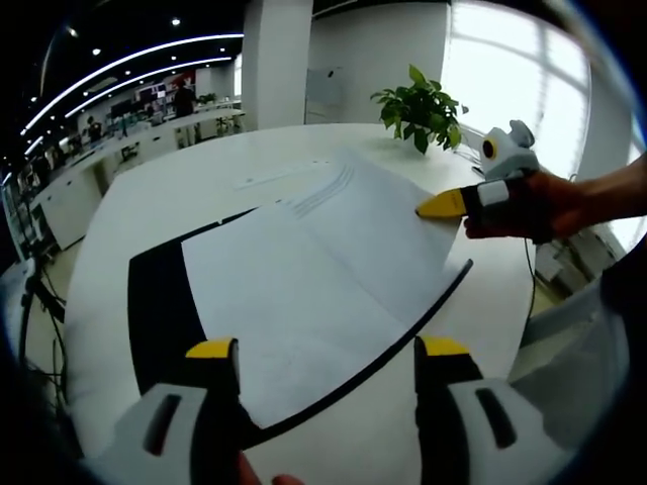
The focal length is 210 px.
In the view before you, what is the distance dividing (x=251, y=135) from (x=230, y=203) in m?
0.624

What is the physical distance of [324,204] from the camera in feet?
1.223

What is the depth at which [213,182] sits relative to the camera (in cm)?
45.9

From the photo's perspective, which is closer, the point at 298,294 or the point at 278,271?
the point at 298,294

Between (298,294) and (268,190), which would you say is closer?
(298,294)

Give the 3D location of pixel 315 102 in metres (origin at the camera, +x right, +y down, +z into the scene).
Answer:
(-0.169, -2.331, 2.996)

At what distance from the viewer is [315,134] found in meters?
0.869

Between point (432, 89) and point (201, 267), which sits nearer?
point (201, 267)

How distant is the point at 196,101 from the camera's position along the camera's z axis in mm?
3557

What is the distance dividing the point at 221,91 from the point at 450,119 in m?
7.381

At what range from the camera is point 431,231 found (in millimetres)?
212

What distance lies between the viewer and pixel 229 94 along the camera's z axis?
507.4 cm

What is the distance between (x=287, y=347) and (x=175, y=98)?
4.744 meters

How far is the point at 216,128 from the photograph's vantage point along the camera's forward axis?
3.878 meters

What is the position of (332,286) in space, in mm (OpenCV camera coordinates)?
(7, 51, 246)

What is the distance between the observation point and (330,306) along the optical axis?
22.5 centimetres

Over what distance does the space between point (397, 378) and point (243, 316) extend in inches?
6.82

